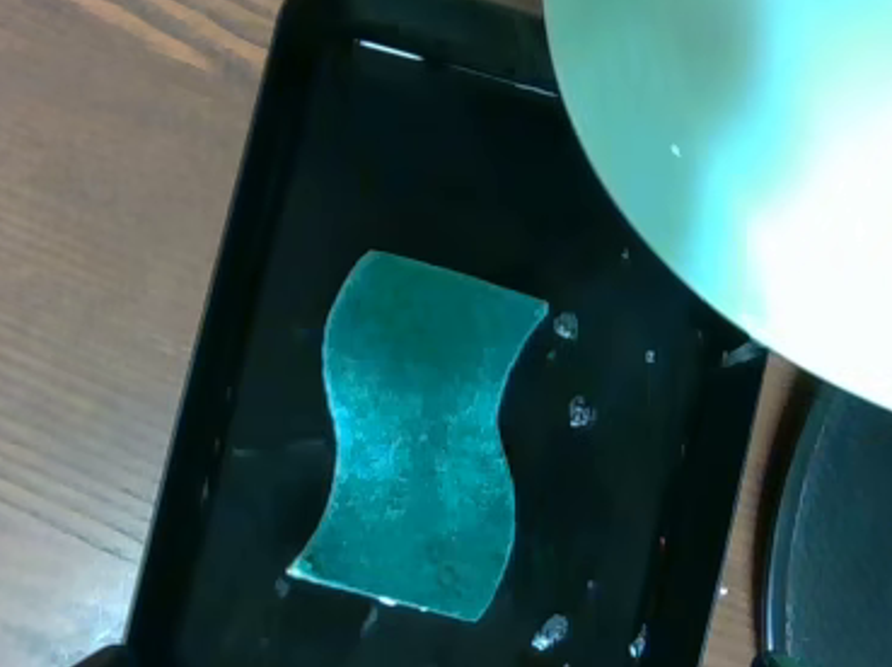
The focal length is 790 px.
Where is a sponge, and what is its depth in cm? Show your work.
Position in the image: (424, 436)
Opposite edges: (393, 606), (443, 268)
Size in pixels = sqrt((443 - 393)^2 + (606 - 268)^2) = 342 px
Physical size: about 12.6 cm
Distance = focal length * physical size / size in pixels = 790 * 12.6 / 342 = 29.1 cm
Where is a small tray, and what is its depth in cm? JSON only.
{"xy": [206, 416], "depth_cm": 27.6}
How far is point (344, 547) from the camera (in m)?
0.289
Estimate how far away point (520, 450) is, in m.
0.296
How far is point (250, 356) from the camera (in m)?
0.285
